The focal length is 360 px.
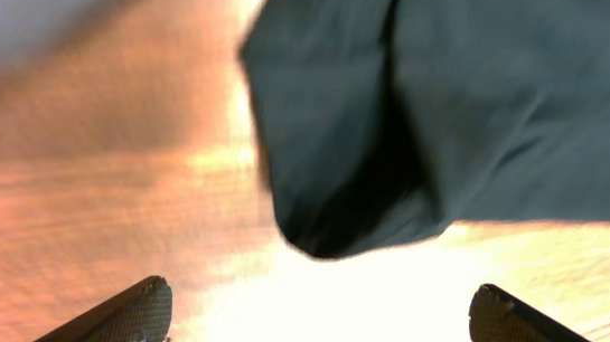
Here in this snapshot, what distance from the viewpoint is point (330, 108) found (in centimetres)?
17.9

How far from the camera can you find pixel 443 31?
0.176 meters

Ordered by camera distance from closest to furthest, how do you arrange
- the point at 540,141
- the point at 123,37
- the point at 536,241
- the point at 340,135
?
the point at 123,37 → the point at 340,135 → the point at 540,141 → the point at 536,241

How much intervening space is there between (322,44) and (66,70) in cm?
11.2

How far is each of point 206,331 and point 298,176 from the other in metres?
0.106

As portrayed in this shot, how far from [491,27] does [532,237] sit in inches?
5.30

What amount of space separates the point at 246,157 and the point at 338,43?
2.78 inches

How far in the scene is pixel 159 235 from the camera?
0.616 feet

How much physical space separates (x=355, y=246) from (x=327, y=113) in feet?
0.242

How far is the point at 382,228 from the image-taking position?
199 millimetres

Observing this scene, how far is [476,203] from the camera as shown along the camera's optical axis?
0.210 m

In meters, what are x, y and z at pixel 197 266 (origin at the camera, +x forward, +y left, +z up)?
(0.196, 0.057, -0.051)

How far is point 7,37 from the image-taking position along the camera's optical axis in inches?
5.97

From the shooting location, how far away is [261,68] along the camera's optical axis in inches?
6.65

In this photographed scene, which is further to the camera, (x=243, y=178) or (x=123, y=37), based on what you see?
(x=243, y=178)

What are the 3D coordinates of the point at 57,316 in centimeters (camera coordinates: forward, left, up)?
(19.3, 12.7, -7.5)

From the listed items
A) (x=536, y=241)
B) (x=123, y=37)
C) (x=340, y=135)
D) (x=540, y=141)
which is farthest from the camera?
(x=536, y=241)

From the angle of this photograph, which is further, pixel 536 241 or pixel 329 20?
pixel 536 241

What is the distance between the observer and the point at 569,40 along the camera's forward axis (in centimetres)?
18.7

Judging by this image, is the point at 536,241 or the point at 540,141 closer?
the point at 540,141

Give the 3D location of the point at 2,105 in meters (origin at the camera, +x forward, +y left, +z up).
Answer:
(0.159, 0.128, 0.028)

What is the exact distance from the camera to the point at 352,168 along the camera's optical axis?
7.42 inches

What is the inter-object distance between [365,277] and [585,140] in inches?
6.17
